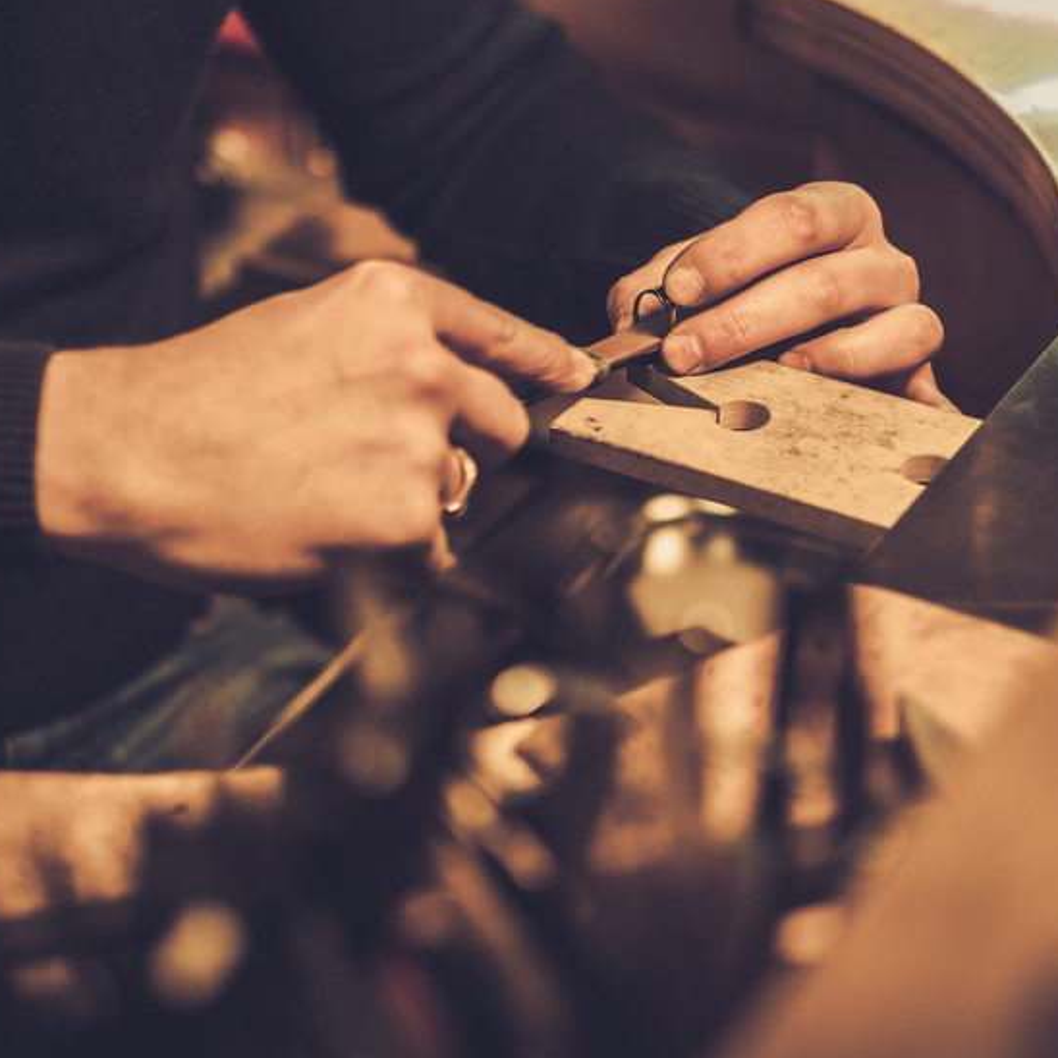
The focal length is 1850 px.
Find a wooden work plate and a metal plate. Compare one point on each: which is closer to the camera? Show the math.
Wooden work plate: at (771, 446), depth ≈ 56.8 cm
Metal plate: at (1043, 485), depth ≈ 50.4 cm
Compare the depths: 50.4 < 56.8
Closer: metal plate
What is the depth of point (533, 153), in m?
0.773
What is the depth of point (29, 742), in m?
0.685
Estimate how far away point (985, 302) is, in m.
0.819
